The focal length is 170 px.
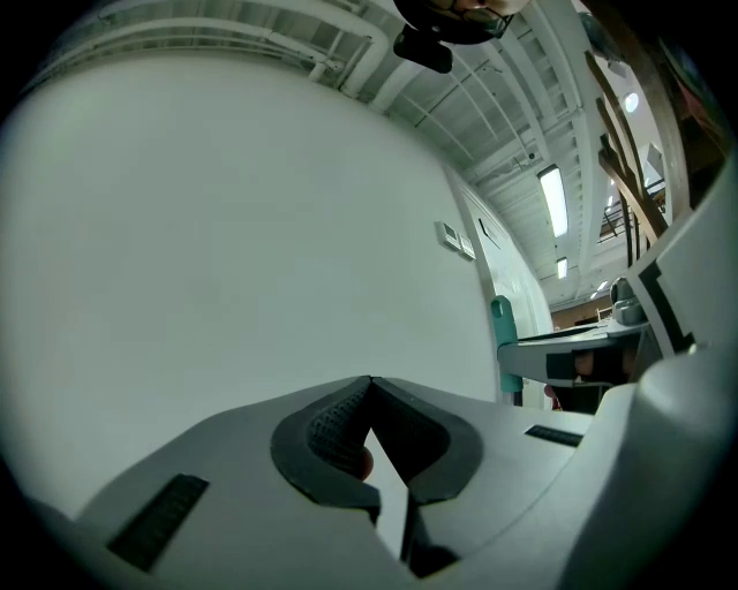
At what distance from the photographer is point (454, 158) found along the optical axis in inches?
48.41

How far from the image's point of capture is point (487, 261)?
678 millimetres

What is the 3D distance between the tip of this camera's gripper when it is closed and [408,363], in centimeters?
20.7

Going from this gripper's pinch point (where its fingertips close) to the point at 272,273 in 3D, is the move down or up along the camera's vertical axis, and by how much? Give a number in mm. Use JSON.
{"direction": "up", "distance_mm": 80}

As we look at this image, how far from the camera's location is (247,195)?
216 mm

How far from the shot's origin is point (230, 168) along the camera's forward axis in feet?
0.680

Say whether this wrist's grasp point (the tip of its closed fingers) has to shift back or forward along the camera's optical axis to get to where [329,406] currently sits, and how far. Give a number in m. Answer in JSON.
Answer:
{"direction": "back", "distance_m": 0.041}

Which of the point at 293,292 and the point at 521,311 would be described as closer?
the point at 293,292

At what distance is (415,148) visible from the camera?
29.42 inches

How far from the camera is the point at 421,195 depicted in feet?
1.791

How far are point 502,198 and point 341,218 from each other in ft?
7.690

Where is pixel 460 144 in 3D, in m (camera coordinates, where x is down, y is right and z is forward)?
(-1.266, 0.751, 1.102)

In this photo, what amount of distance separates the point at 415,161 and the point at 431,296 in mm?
652

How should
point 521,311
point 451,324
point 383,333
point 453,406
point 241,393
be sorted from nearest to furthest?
point 453,406 → point 241,393 → point 383,333 → point 451,324 → point 521,311

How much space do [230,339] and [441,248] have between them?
1.748ft

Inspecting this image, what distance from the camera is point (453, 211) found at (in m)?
0.699

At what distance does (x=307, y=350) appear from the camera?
0.207m

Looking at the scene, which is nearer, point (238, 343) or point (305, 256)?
point (238, 343)

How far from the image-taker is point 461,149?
114.3 centimetres

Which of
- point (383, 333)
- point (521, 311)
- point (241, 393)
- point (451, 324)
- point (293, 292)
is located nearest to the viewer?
point (241, 393)

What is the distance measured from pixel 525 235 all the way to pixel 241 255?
334.9cm

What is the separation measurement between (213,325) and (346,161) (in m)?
0.443

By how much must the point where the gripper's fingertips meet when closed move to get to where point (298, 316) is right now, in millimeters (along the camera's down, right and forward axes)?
(-25, -103, 103)

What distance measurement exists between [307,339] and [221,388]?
11.6 centimetres

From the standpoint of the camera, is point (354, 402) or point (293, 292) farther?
point (293, 292)

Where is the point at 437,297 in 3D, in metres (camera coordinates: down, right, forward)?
(0.009, 0.159, 0.404)

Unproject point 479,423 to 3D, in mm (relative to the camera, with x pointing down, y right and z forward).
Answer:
(50, 42, 52)
